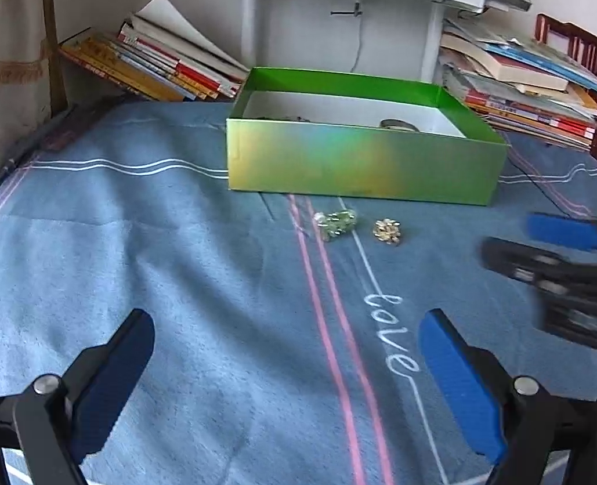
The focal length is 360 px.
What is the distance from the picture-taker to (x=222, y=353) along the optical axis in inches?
7.87

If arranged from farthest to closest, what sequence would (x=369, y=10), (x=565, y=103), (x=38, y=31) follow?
(x=369, y=10) → (x=565, y=103) → (x=38, y=31)

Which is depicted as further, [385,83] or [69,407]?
[385,83]

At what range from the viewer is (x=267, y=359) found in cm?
20.1

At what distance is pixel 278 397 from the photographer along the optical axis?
0.596ft

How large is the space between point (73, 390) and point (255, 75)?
0.45 meters

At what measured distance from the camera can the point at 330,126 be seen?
289mm

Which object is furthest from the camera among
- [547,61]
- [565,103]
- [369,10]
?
[369,10]

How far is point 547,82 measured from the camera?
17.31 inches

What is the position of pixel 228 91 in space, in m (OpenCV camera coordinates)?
(-0.107, -0.234, 0.511)

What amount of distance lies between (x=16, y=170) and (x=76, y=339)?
29.1 cm

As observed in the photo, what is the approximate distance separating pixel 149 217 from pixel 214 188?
70mm

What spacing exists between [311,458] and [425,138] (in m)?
0.27

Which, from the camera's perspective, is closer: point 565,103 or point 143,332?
point 143,332

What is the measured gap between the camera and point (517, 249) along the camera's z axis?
15.7 centimetres

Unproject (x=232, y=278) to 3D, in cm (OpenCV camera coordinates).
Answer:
(-4.6, 2.6, 24.8)

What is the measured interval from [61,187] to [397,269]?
340 mm

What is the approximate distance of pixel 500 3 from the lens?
35.4cm

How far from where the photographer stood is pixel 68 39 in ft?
1.36

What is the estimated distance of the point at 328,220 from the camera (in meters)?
0.30

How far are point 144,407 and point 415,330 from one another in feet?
0.57

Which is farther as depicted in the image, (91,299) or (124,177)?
(124,177)

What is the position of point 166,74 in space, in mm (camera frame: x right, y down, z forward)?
(-200, -253, 472)
